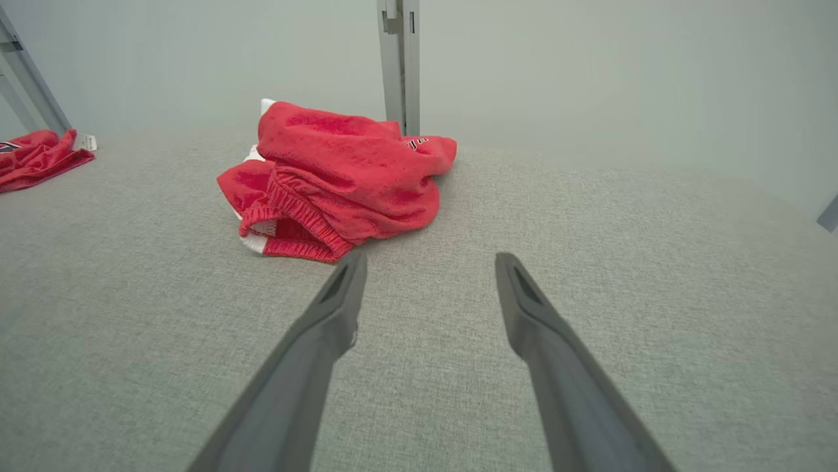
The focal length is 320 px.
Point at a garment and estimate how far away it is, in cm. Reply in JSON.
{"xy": [330, 187], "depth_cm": 21.4}
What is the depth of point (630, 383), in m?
0.17
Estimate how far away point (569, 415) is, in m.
0.06
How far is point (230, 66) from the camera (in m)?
0.72
